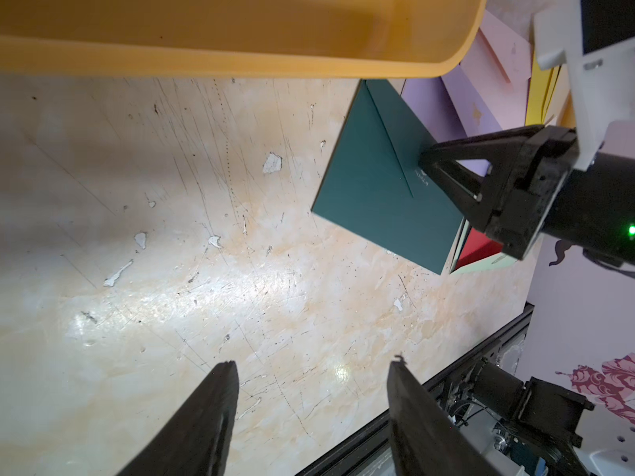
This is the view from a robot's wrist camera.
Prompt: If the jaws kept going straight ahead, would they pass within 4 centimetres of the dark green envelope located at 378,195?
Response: nope

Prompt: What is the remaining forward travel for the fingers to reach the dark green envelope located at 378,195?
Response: about 15.3 centimetres

